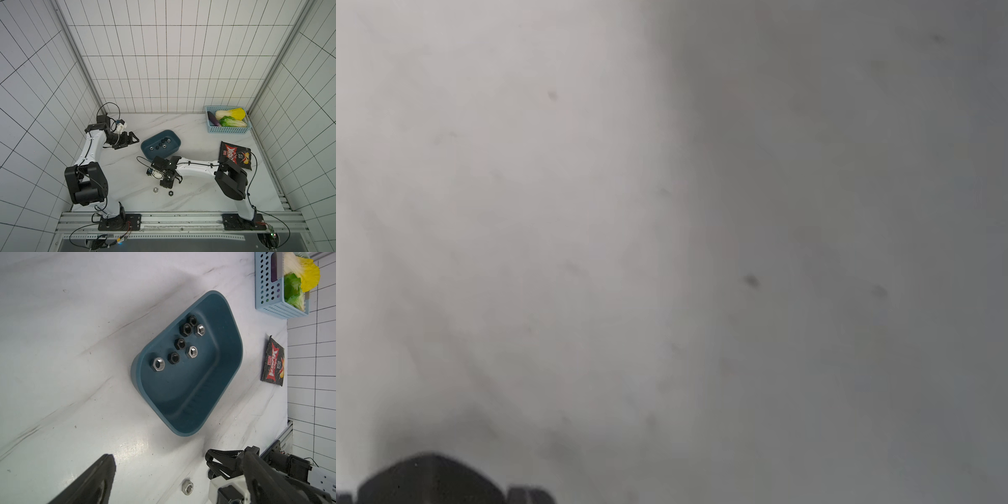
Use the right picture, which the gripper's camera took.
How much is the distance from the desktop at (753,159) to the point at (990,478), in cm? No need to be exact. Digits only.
7
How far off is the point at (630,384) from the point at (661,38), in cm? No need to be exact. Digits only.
5
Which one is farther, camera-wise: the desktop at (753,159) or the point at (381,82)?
desktop at (753,159)
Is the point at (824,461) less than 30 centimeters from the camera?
Yes
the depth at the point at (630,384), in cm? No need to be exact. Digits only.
11
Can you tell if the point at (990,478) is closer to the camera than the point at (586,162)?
No
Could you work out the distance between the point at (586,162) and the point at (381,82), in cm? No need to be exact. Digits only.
3
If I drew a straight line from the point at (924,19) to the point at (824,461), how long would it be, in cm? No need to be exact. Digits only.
6
